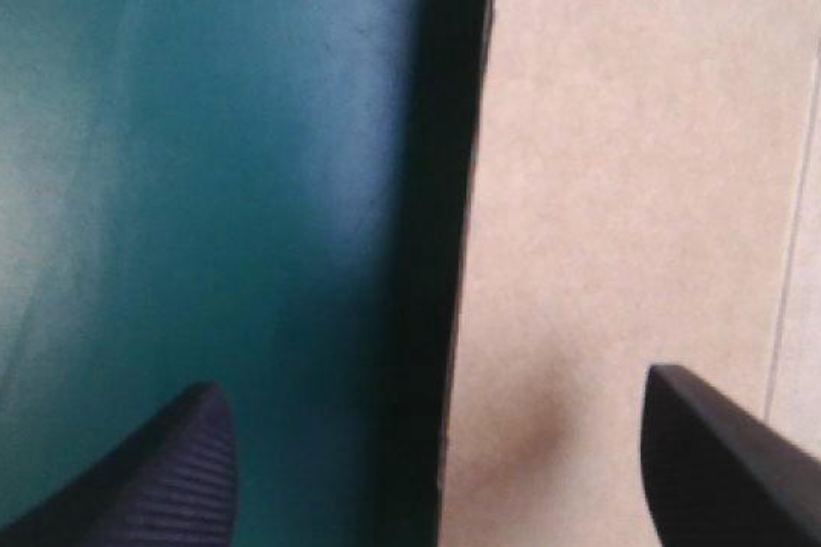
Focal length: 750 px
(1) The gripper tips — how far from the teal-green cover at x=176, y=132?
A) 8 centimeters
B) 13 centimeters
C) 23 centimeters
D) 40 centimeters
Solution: A) 8 centimeters
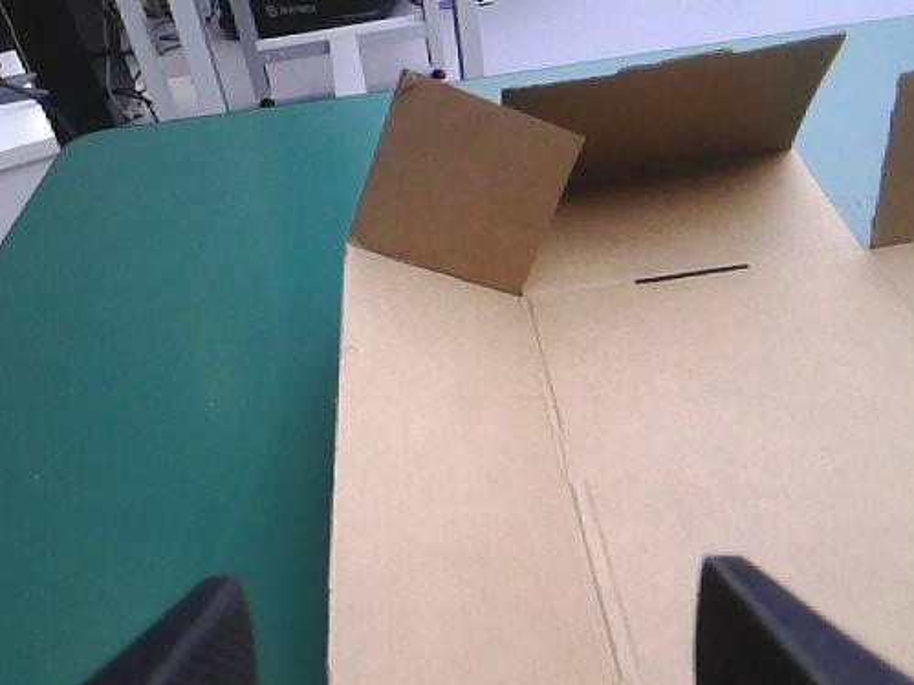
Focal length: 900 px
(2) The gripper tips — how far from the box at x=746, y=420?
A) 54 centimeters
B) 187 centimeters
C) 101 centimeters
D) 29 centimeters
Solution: D) 29 centimeters
